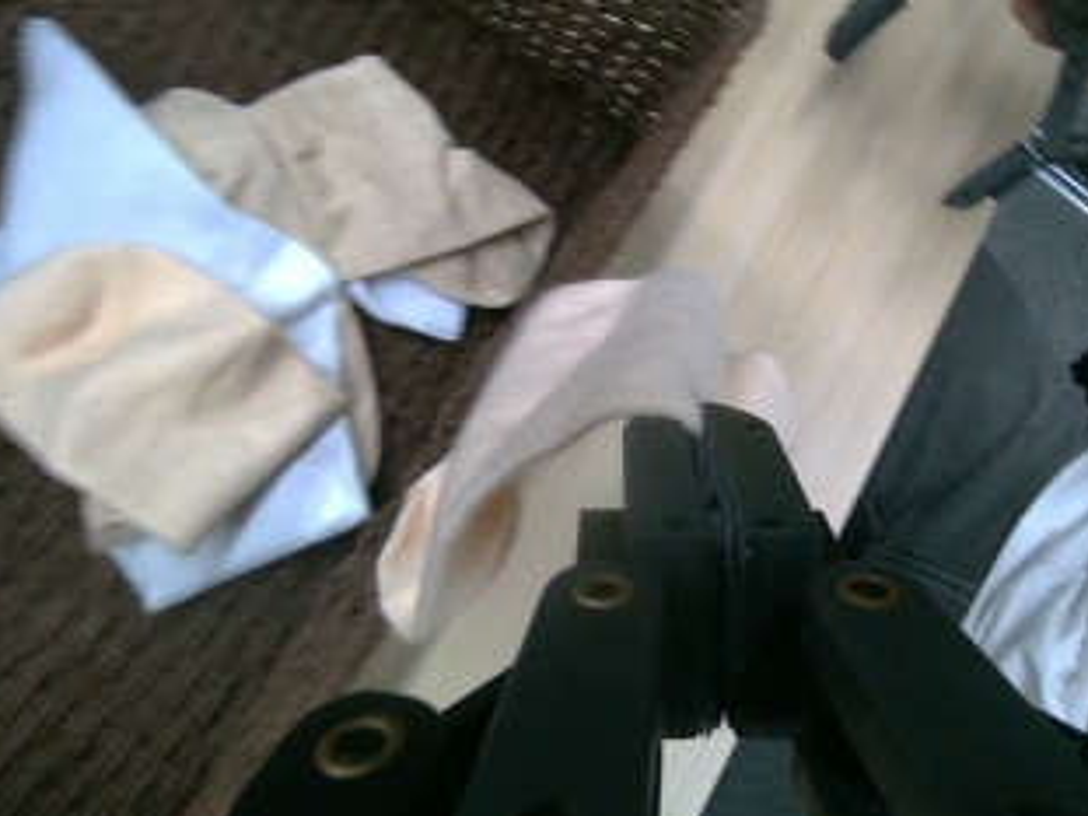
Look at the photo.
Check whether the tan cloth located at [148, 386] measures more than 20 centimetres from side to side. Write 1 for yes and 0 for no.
0
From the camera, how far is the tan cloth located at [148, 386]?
0.243 metres from the camera.
